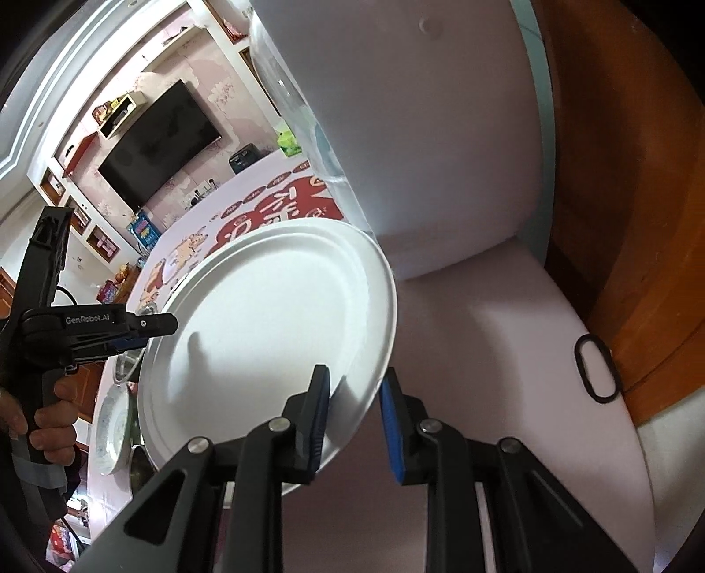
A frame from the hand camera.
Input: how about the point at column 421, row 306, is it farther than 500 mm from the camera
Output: No
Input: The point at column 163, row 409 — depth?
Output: 15.9 cm
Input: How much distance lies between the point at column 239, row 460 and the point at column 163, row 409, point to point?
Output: 15.7 cm
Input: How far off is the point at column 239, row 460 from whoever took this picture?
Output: 6.0 cm
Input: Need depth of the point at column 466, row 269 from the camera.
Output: 21.9 cm
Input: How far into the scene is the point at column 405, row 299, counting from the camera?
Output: 22.8 cm
